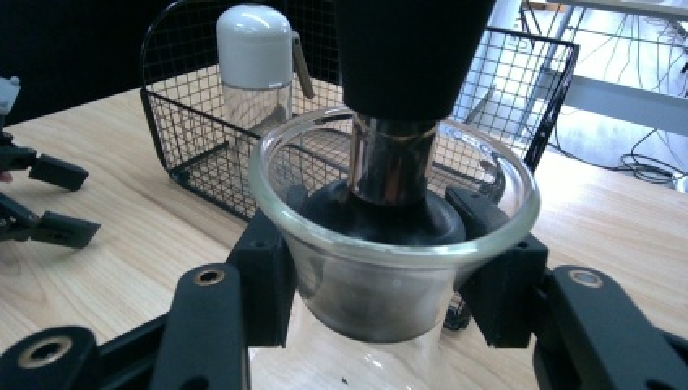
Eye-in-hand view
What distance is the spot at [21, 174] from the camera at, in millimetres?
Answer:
362 millimeters or so.
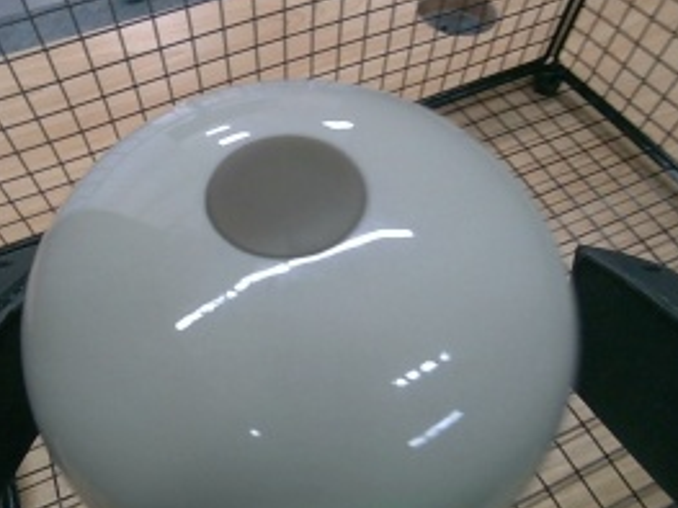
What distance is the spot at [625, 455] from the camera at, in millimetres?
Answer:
214 millimeters or so.
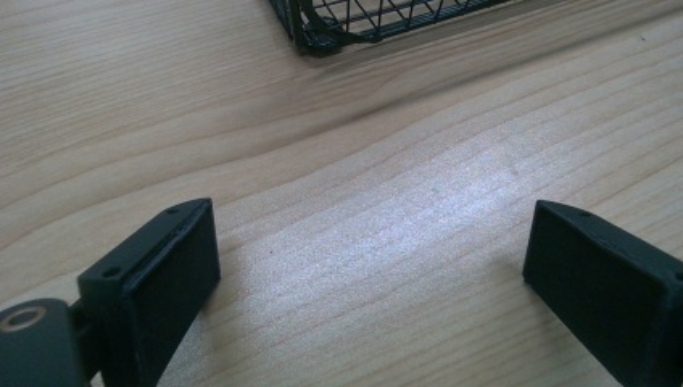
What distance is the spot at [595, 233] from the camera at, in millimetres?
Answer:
64 millimeters or so.
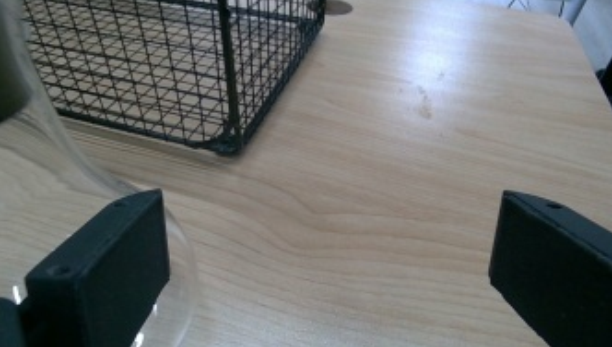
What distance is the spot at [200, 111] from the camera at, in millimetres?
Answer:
272 millimeters or so.
